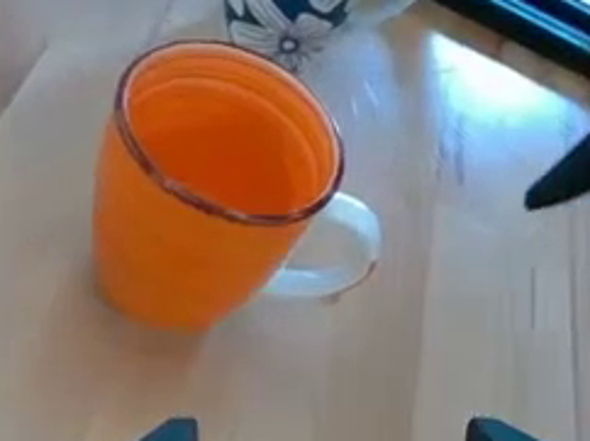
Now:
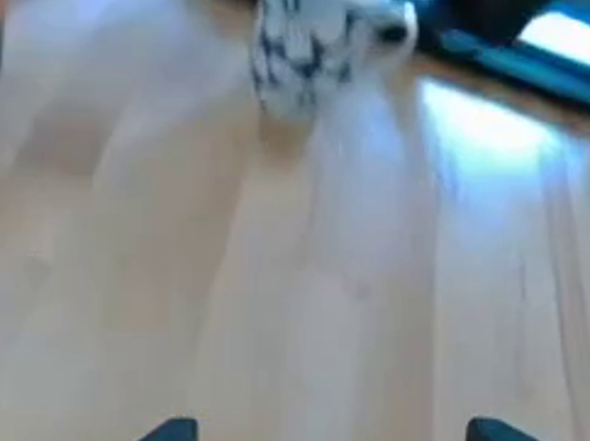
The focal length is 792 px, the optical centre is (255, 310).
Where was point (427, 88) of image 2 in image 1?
[437, 44]
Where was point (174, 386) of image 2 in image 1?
[74, 409]
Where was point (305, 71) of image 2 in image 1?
[290, 9]
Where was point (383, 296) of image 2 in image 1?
[361, 299]
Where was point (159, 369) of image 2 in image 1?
[57, 385]
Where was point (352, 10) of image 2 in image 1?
out of view
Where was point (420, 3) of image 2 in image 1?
out of view
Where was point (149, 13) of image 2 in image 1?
out of view
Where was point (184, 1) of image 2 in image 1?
out of view
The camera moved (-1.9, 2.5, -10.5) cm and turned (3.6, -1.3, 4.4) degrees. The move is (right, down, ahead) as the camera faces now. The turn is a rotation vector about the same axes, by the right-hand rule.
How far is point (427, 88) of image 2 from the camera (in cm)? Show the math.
Same point in image 1: (437, 44)
Lens distortion: small
With the camera's turn undone = (437, 44) rotated by (-3.6, 1.3, -4.4) degrees = (433, 83)
Parallax in x = 433 − 427 = 6 px, too small to triangulate
Depth ≈ 69.6 cm
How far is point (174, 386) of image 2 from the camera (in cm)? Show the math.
Same point in image 1: (74, 409)
Lens distortion: small
With the camera's turn undone = (74, 409) rotated by (-3.6, 1.3, -4.4) degrees = (101, 472)
Parallax in y = 472 − 386 = 86 px
Pixels from centre = 472 − 310 = 162 px
Depth = (focal length × move down − pixels from centre × move ahead) / parallax = (792 × 2.5 − 162 × (-10.5)) / 86 = (1980 − (-1701)) / 86 = 3681 / 86 = 42.8 cm
